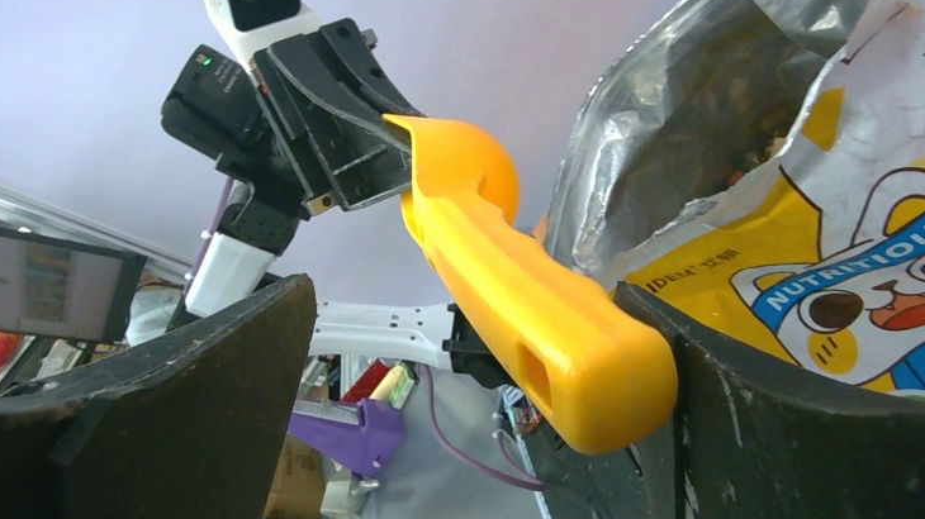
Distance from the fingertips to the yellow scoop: 6.5 cm.
